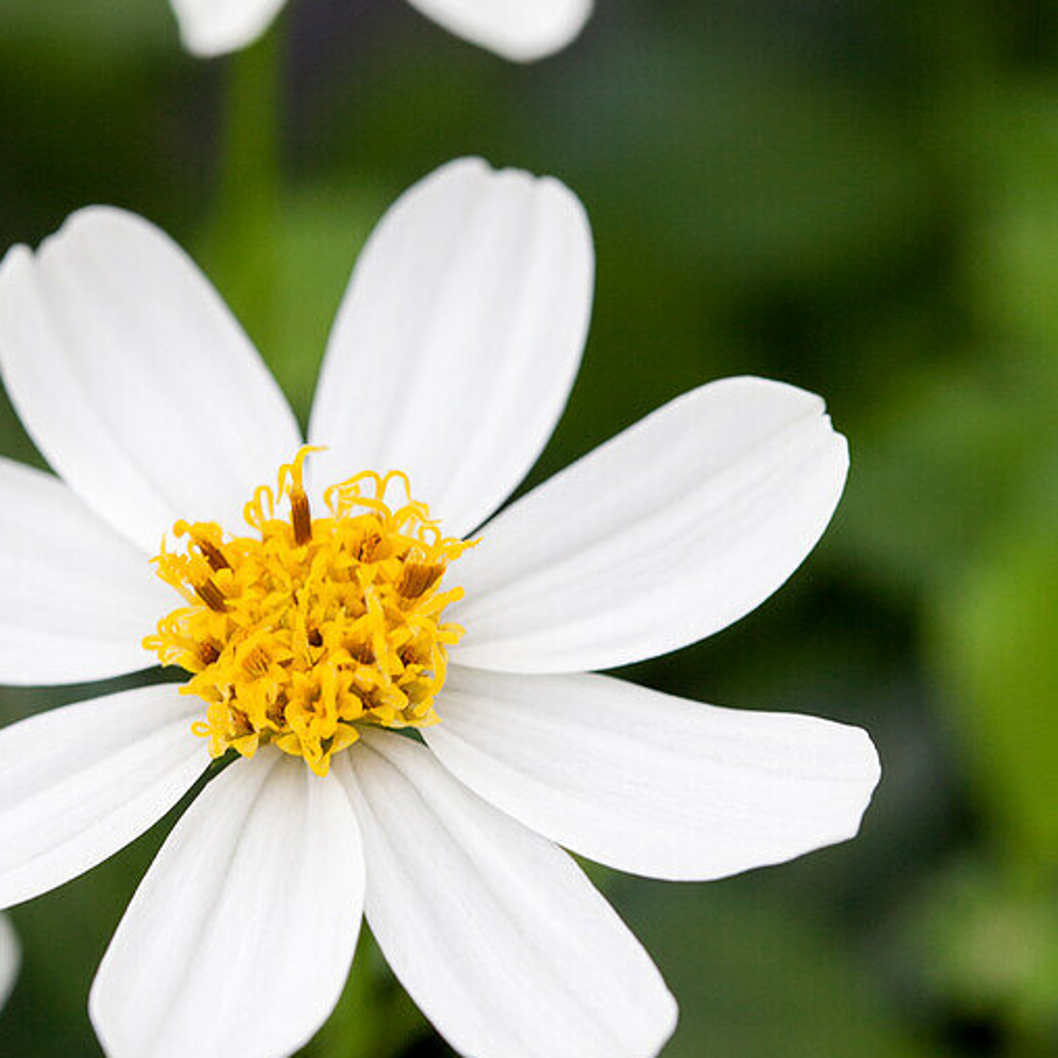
Operator: How long would a straight line from the yellow disc floret at (311, 615) to the white flower at (332, 646) be?
Robot: 0.1 inches
Operator: Planning a pinch grasp on the yellow disc floret at (311, 615): how wide is it?
Robot: 0.5 inches
Operator: Depth to the yellow disc floret at (311, 615), please.
Robot: 6.3 inches
